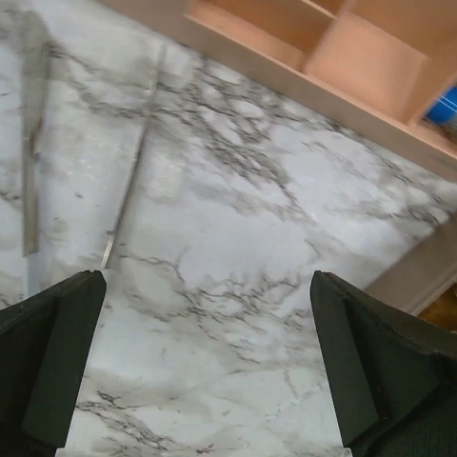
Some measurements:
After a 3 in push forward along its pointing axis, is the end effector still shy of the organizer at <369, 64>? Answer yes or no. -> Yes
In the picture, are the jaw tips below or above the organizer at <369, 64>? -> Below
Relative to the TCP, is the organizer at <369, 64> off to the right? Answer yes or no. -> Yes
